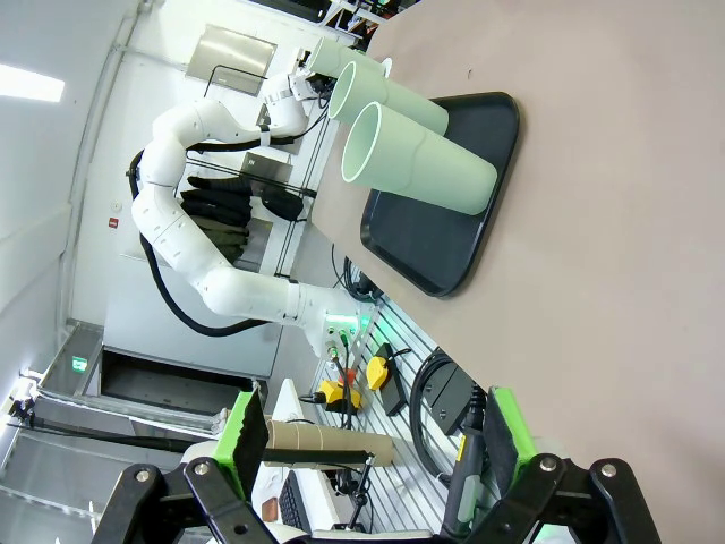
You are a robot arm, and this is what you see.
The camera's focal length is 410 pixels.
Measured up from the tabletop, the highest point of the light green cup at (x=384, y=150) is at 16.2 cm.
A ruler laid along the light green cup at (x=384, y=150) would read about 16.9 cm.
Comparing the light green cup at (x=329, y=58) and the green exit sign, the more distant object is the green exit sign.
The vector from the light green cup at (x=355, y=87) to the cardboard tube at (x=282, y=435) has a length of 56.8 cm.
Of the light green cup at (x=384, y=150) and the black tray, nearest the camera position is the light green cup.
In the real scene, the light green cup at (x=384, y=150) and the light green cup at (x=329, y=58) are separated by 55.3 cm, point to point.
